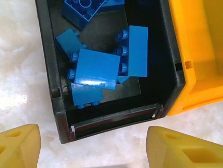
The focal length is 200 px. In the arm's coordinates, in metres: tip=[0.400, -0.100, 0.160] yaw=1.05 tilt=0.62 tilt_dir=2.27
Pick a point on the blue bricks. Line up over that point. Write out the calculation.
Blue bricks: at (96, 69)
Going straight down, the gripper lands at: (63, 106)
Error right in the picture ≈ 0.022 m
Error up in the picture ≈ 0.039 m
Picture right, in the arm's axes = (cos(yaw), sin(yaw)) = (cos(1.05), sin(1.05)) = (0.498, 0.867)
Picture up, in the arm's axes = (-sin(yaw), cos(yaw)) = (-0.867, 0.498)
Move = error right × picture right + error up × picture up = 0.022 × (0.498, 0.867) + 0.039 × (-0.867, 0.498) = (-0.023, 0.038) m
New position = tip + move = (0.400, -0.100) + (-0.023, 0.038) = (0.377, -0.062) m
Distance to move = √((-0.023)² + 0.038²) = 0.044 m
Lined up before moving (within 0.02 m)? 0.044 ≥ 0.02, so no
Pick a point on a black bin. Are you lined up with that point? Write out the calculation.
Black bin: at (47, 16)
Going straight down, the gripper lands at: (63, 106)
Error right in the picture ≈ -0.023 m
Error up in the picture ≈ 0.079 m
Picture right, in the arm's axes = (cos(yaw), sin(yaw)) = (cos(1.05), sin(1.05)) = (0.498, 0.867)
Picture up, in the arm's axes = (-sin(yaw), cos(yaw)) = (-0.867, 0.498)
Move = error right × picture right + error up × picture up = -0.023 × (0.498, 0.867) + 0.079 × (-0.867, 0.498) = (-0.080, 0.019) m
New position = tip + move = (0.400, -0.100) + (-0.080, 0.019) = (0.320, -0.081) m
Distance to move = √((-0.080)² + 0.019²) = 0.082 m
Lined up (within 0.02 m)? 0.082 ≥ 0.02, so no
